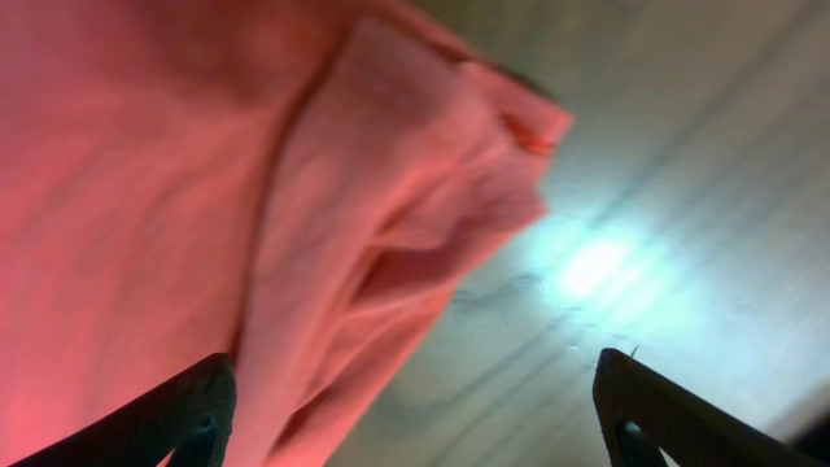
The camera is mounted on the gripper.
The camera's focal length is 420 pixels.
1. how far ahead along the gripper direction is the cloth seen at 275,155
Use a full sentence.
The forward distance from the fingertips along the tool axis to the cloth seen at 275,155 is 90 mm.
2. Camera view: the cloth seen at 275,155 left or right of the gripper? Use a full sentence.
For alignment with the cloth seen at 275,155, the direction of travel is left.
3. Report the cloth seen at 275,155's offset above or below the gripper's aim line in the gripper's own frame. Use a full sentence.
The up/down move of the end effector in its own frame that lines it up with the cloth seen at 275,155 is 30 mm up.
